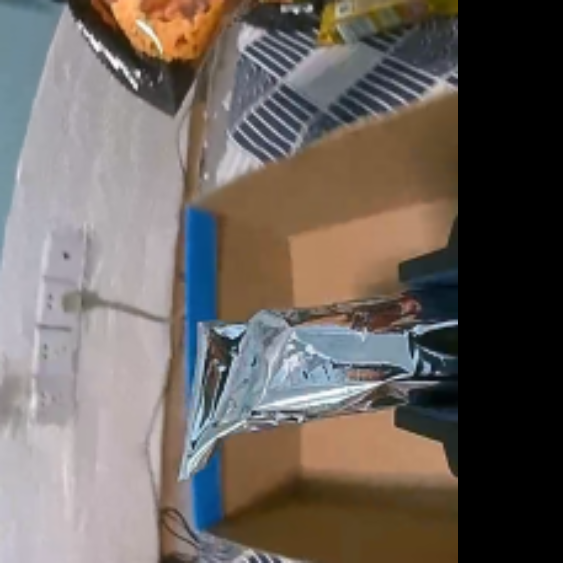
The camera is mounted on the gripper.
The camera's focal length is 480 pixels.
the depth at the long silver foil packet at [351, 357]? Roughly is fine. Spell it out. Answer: Ten centimetres
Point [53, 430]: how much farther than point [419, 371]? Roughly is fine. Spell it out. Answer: Sixty-nine centimetres
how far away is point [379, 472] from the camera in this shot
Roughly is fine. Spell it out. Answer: Thirty-one centimetres
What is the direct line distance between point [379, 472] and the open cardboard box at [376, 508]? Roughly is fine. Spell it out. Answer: Three centimetres
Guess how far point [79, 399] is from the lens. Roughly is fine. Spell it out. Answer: Eighty-three centimetres
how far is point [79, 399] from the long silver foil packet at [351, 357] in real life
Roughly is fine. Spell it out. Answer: Eighty-one centimetres
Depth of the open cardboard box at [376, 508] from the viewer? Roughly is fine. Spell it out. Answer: Twenty-nine centimetres
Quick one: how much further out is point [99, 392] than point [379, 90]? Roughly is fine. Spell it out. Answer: Fifty-two centimetres
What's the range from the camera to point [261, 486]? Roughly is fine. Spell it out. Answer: Thirty-two centimetres
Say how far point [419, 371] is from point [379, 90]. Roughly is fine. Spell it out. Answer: Thirty-one centimetres
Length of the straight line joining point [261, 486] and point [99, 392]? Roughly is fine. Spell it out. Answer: Sixty-one centimetres
